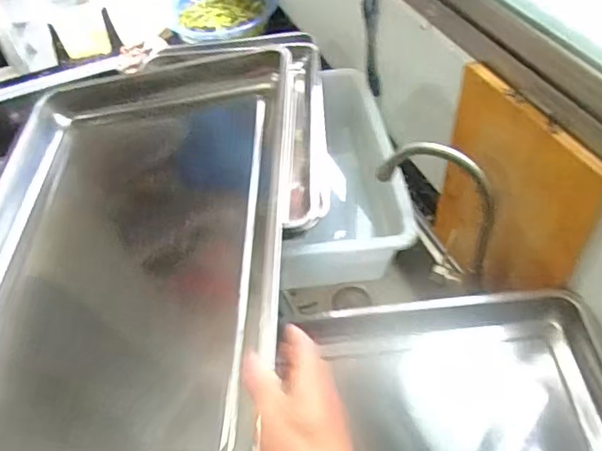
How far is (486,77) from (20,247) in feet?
2.10

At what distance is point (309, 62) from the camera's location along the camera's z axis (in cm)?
106.0

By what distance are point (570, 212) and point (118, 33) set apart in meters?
1.15

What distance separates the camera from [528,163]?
0.74 metres

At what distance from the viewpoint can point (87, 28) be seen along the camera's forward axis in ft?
4.40

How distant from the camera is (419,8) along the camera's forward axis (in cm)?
86.0

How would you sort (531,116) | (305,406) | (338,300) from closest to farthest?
1. (305,406)
2. (531,116)
3. (338,300)

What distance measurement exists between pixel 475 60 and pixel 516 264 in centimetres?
31.2

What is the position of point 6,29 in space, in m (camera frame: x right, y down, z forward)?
(-0.654, -0.434, 1.205)

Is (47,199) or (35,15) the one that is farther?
(35,15)

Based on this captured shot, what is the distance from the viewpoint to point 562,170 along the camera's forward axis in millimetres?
681

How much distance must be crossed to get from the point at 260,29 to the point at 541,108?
0.82m

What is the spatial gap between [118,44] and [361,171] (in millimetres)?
753

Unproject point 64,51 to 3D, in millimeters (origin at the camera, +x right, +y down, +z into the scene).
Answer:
(-586, -430, 1348)

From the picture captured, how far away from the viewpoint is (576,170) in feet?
2.17

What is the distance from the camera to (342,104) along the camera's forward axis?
1103mm

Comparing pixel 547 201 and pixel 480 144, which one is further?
pixel 480 144

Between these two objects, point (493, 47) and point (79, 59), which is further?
point (79, 59)

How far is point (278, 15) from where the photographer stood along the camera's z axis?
1.41 m

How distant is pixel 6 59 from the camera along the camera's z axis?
1.25 meters

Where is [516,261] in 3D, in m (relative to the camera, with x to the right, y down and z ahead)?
(0.329, 0.055, 0.850)

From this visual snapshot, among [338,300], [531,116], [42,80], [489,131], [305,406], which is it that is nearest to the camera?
[305,406]

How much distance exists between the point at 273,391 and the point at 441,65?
0.65m
